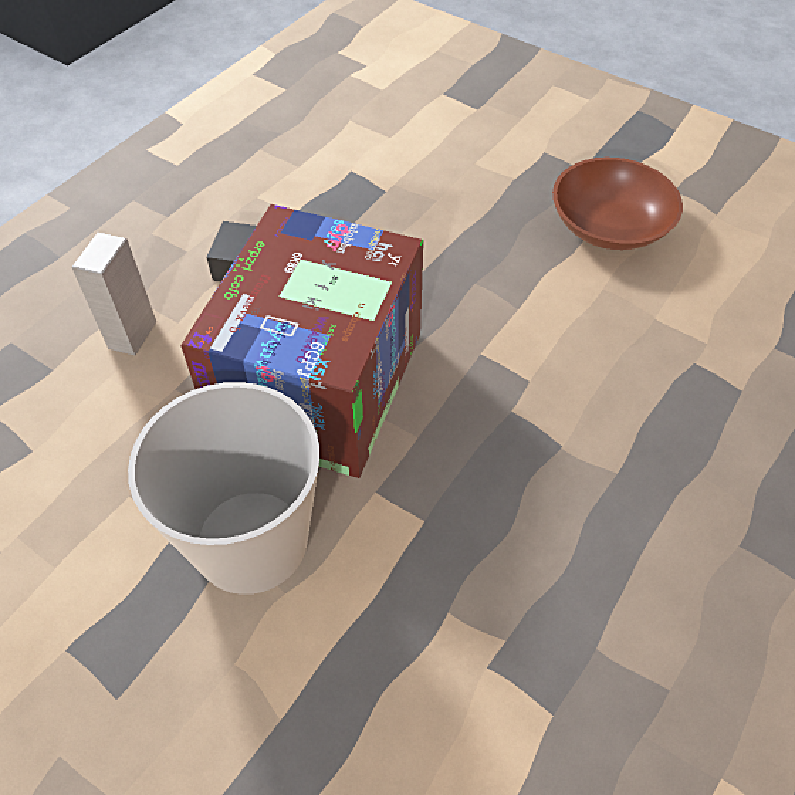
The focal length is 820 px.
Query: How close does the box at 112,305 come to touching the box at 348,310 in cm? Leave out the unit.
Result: 7.4
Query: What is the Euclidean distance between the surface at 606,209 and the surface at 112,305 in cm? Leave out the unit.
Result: 35.9
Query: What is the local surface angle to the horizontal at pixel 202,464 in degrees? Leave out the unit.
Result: 81
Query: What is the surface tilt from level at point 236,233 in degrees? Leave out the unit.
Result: 0
